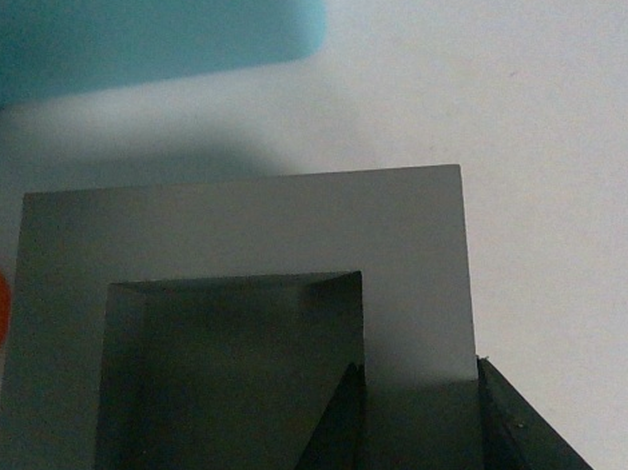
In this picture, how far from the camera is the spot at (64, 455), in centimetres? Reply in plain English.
In this image, the depth of the spot at (64, 455) is roughly 9.5 centimetres.
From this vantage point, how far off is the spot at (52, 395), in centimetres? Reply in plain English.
Relative to the camera, the spot at (52, 395) sits at a depth of 9.8 centimetres.
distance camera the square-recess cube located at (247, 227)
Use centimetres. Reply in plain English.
Looking through the camera, the square-recess cube located at (247, 227) is about 9.9 centimetres away.
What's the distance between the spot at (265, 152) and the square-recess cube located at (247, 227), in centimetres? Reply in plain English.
The distance from the spot at (265, 152) to the square-recess cube located at (247, 227) is 11.1 centimetres.
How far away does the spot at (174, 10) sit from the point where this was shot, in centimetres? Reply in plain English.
The range from the camera to the spot at (174, 10) is 16.2 centimetres.
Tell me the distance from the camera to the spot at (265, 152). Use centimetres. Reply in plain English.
The range from the camera to the spot at (265, 152) is 20.6 centimetres.
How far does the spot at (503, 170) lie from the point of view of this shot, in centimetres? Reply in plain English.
The camera is separated from the spot at (503, 170) by 18.8 centimetres.
